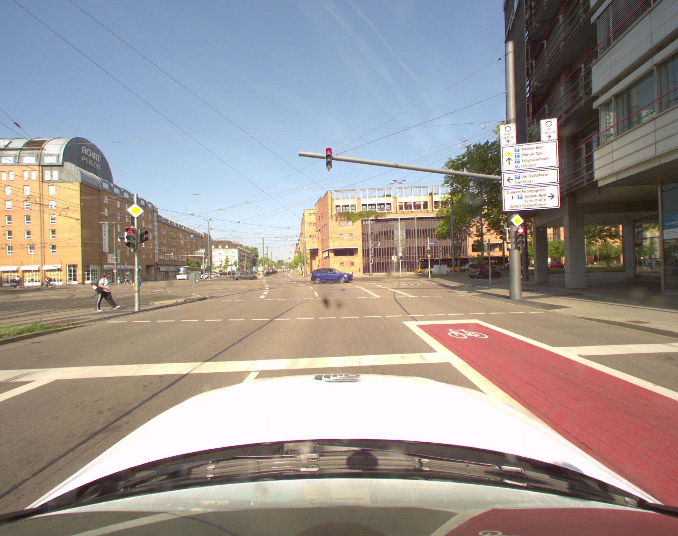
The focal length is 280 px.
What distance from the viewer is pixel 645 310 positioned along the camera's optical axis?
327 inches

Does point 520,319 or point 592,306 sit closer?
point 520,319

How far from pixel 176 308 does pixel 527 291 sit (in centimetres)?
1709

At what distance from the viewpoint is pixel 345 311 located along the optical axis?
9.99 m

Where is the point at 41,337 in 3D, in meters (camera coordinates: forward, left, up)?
(6.33, 6.80, -1.57)

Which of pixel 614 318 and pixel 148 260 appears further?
pixel 148 260

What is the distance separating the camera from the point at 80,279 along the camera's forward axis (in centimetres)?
5252

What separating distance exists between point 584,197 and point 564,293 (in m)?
4.84

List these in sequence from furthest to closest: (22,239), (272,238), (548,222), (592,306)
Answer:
(22,239) > (272,238) > (548,222) > (592,306)

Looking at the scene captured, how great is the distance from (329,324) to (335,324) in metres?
0.20

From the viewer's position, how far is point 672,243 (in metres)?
10.5

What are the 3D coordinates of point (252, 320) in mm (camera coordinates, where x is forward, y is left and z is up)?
(8481, 2615, -1557)

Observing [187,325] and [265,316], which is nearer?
[187,325]

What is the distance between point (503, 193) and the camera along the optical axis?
12.4 meters

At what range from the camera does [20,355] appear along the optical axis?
510cm

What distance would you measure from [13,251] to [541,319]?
80.0 metres

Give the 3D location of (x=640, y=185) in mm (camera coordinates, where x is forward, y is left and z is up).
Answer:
(11791, -12338, 3315)

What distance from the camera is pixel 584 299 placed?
11.3 metres

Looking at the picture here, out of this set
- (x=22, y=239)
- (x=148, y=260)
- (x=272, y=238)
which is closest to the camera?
(x=272, y=238)

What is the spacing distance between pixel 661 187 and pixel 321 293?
1557cm

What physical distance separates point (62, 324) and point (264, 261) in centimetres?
6338

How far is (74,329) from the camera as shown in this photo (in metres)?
7.22

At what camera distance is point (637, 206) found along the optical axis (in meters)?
14.7
